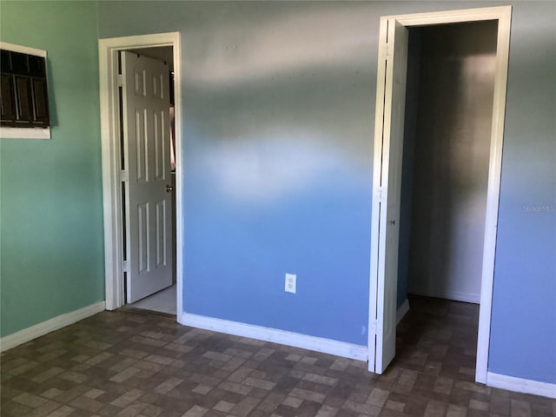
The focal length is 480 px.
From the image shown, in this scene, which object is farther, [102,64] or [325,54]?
[102,64]

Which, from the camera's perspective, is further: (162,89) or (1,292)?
(162,89)

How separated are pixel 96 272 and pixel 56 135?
110 centimetres

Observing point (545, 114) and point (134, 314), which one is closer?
point (545, 114)

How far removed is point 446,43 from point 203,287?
287 cm

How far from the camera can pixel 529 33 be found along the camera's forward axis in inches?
95.6

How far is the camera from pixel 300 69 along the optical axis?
2996mm

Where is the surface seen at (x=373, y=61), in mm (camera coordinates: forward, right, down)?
(2799, 561, -861)

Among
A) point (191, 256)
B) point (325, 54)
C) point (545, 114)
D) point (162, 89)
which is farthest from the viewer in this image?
point (162, 89)

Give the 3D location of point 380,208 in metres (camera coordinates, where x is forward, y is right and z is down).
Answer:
(2.75, 0.59, 0.00)

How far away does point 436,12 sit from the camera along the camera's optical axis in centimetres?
261

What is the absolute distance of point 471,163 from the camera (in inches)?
161

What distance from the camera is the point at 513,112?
98.0 inches

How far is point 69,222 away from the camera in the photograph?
11.4ft

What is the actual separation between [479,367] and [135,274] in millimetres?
2670

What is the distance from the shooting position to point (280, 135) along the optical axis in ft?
10.2

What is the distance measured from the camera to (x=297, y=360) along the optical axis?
3.02m

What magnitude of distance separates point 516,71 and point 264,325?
2.17 meters

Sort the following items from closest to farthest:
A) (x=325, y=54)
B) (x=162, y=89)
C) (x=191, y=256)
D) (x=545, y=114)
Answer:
(x=545, y=114), (x=325, y=54), (x=191, y=256), (x=162, y=89)

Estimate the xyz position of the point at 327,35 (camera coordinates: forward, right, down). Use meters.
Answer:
(2.90, 0.30, -1.05)

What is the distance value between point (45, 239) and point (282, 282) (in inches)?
65.4

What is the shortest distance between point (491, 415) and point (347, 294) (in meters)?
1.01

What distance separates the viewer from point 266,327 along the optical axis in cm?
330
